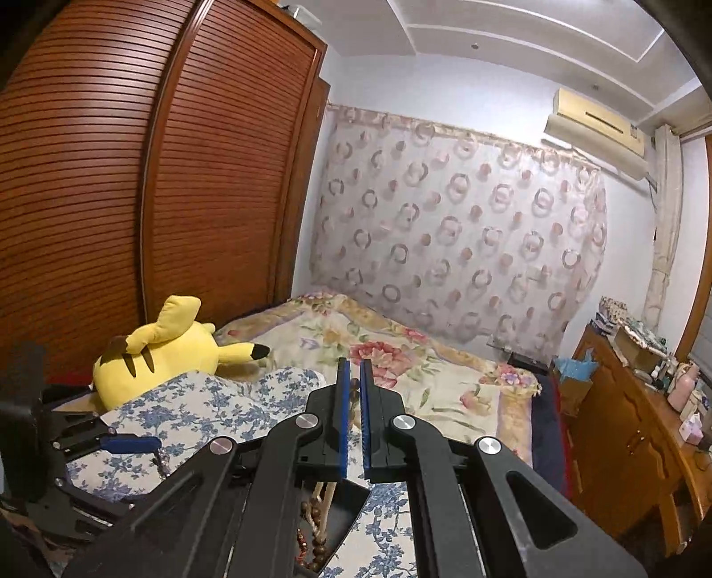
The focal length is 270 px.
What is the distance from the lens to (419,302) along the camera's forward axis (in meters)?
2.10

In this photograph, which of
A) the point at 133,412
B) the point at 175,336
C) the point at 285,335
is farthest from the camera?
the point at 285,335

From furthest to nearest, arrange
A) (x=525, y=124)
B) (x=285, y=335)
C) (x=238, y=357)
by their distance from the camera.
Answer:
(x=525, y=124)
(x=285, y=335)
(x=238, y=357)

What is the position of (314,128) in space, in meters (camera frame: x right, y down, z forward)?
(-0.318, -1.390, 1.897)

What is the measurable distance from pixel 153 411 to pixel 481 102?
7.929 feet

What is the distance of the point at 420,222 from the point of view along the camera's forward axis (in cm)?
195.1

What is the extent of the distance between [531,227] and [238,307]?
75.56 inches

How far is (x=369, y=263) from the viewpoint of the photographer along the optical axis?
7.220 feet

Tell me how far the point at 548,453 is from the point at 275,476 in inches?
43.22

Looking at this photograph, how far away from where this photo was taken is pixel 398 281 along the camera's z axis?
213.5 cm

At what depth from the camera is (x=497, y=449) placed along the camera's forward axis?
0.06 meters

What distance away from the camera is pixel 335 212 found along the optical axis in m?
2.21

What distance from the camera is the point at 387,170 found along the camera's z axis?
1945 mm

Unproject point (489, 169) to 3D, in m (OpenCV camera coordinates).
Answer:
(0.967, -0.935, 1.632)

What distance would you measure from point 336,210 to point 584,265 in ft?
6.60

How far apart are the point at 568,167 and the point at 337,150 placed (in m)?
1.85

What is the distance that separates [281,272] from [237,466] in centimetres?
154.3

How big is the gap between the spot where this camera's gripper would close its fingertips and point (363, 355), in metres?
1.07

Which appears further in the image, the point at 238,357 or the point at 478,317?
the point at 478,317

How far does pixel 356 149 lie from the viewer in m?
1.99

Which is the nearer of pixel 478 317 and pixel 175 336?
pixel 175 336

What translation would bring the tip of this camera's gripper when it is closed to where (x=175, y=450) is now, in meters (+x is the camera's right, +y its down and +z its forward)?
(-0.262, 0.184, 0.163)

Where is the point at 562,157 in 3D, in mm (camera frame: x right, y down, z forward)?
(1499, -1022, 1340)

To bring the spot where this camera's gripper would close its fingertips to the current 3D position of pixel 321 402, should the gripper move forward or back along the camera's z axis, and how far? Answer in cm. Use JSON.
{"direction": "back", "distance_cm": 3.5}

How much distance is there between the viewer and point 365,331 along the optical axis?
1.36 m

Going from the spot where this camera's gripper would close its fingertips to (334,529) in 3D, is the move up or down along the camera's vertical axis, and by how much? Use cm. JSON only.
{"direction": "down", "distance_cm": 24.7}
